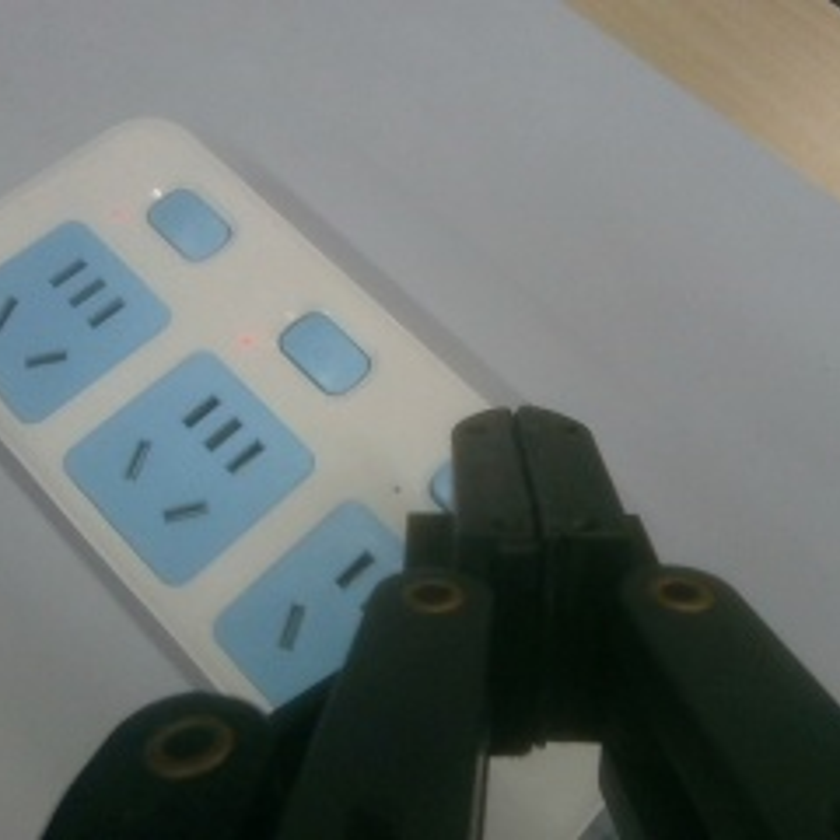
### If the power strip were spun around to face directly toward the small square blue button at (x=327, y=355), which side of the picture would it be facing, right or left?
right

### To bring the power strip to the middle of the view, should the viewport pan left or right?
left

